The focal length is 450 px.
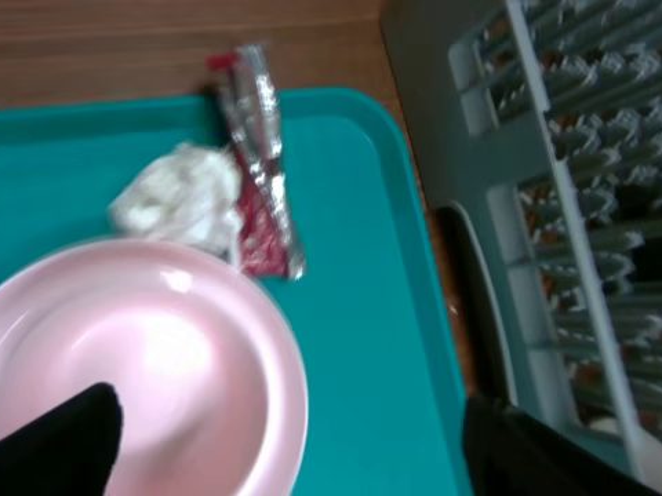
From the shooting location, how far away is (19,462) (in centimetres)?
5.8

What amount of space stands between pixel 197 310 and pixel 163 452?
78 mm

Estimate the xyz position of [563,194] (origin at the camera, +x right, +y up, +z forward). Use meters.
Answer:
(0.126, 0.029, 0.255)

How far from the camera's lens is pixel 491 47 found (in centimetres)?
27.5

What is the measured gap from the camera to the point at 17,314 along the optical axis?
204 mm

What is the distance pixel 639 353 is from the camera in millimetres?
396

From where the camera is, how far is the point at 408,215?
32.0 centimetres

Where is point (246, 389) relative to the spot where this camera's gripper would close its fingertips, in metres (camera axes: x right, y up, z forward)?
(-0.039, -0.045, 0.153)

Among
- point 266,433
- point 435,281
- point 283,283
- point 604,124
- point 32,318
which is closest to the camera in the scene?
point 32,318

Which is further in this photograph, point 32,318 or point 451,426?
point 451,426

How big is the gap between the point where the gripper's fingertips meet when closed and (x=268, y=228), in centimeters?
16.5

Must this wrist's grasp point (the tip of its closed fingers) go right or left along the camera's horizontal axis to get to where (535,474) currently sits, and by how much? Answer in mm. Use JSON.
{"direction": "right", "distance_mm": 41}

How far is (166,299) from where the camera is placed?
235mm

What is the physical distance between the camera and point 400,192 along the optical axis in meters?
0.321

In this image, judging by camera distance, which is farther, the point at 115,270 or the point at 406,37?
the point at 406,37

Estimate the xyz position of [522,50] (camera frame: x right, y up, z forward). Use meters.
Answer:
(0.105, 0.110, 0.257)

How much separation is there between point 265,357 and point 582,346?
0.179m

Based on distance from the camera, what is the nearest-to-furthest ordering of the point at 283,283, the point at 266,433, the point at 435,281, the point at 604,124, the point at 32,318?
the point at 32,318 < the point at 266,433 < the point at 283,283 < the point at 435,281 < the point at 604,124

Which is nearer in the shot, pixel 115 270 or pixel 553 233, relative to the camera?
pixel 115 270

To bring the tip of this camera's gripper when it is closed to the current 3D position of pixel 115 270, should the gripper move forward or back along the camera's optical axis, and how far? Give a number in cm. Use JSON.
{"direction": "forward", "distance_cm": 12.8}

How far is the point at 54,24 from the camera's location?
248 millimetres

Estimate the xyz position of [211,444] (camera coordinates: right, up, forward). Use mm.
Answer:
(-66, -109, 242)

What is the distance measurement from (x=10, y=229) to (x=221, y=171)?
0.118 meters

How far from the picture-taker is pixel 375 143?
325 mm

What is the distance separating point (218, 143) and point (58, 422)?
0.228 meters

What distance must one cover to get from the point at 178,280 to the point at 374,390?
0.150 metres

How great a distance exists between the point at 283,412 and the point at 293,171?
15.1 centimetres
